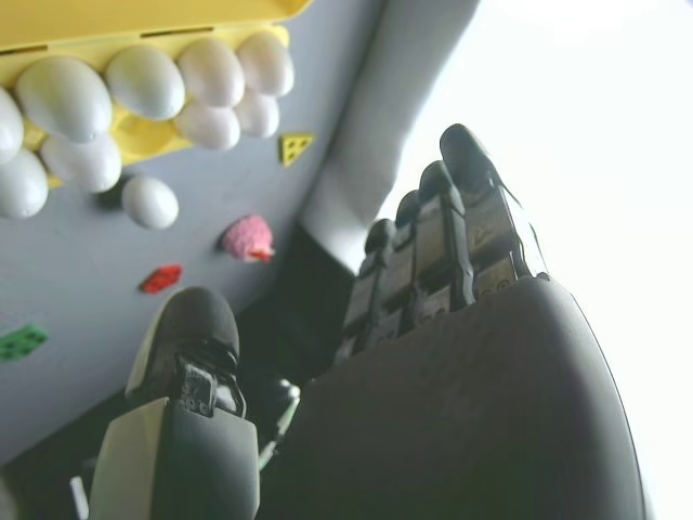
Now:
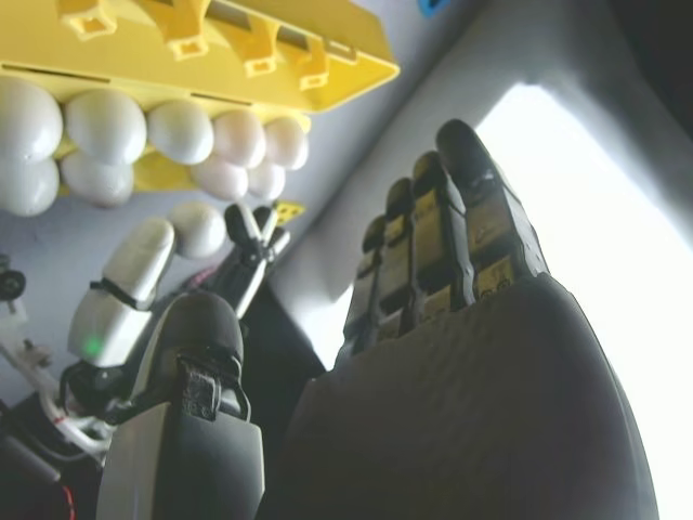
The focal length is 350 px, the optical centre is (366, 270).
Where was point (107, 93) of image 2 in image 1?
[52, 62]
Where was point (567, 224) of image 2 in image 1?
[618, 84]
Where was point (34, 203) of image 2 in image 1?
[28, 203]
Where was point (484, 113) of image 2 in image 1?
out of view
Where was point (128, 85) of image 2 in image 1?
[69, 45]
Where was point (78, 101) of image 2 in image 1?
[25, 80]
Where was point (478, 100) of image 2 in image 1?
out of view
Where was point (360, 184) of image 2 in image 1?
[366, 93]
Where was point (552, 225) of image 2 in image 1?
[599, 90]
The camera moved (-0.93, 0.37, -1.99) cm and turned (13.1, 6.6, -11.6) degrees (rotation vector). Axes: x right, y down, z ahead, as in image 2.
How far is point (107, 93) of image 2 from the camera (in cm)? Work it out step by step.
Match in image 1: (52, 62)
Lens distortion: too large to triangulate
Estimated depth ≈ 18.3 cm
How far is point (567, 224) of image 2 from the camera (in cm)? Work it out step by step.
Match in image 1: (618, 84)
Lens distortion: small
Without the rotation = (618, 84) rotated by (-13.1, -6.6, 11.6) degrees = (566, 227)
Shift in y = 227 - 224 = 3 px, too small to triangulate
Estimated depth ≈ 35.7 cm
